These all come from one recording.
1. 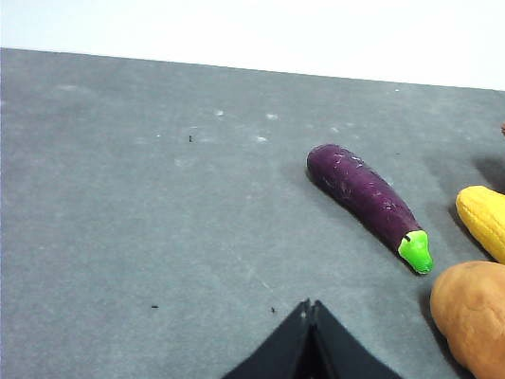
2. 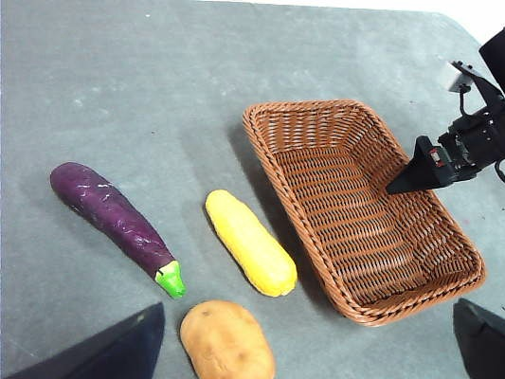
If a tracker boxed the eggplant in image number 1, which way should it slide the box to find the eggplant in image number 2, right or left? Left.
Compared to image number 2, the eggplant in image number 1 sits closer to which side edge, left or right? Right.
